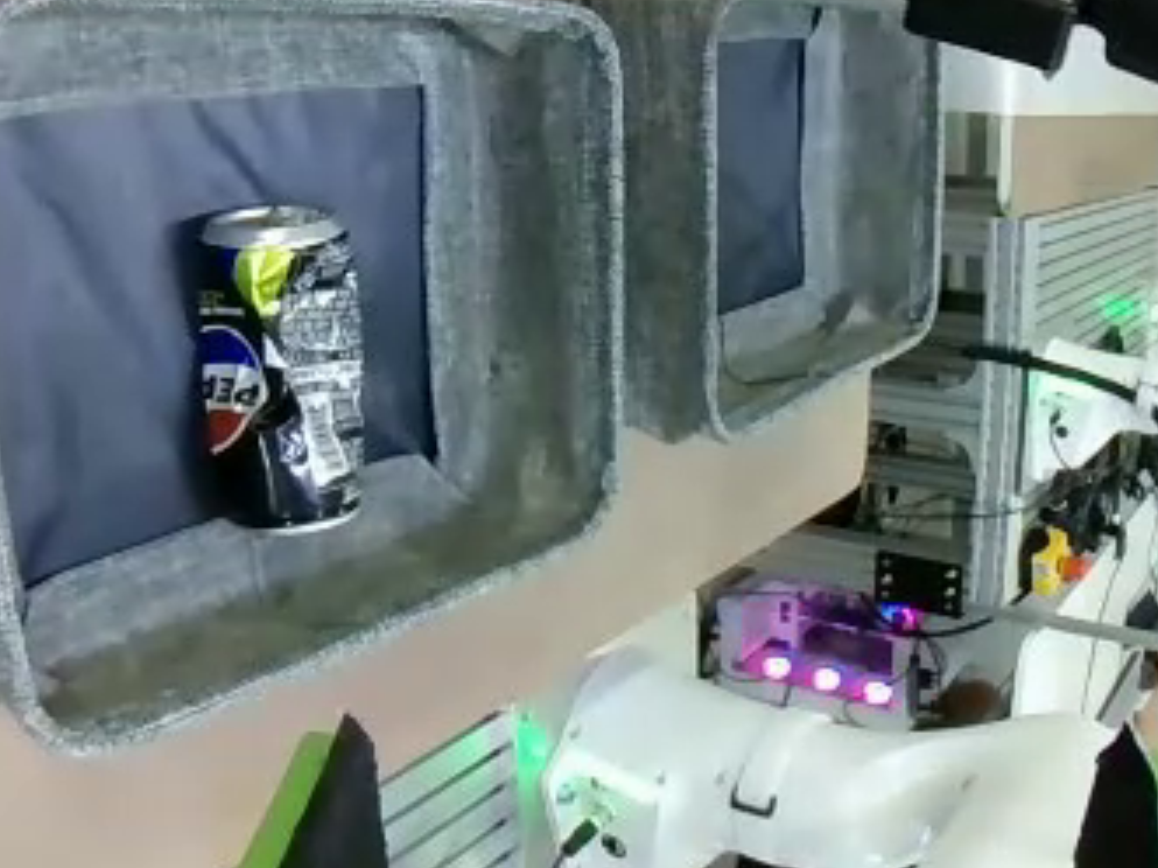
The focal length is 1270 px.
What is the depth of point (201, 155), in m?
0.427
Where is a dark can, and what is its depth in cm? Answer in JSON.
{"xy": [281, 295], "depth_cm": 42.4}
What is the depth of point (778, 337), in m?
0.791
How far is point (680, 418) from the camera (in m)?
0.610
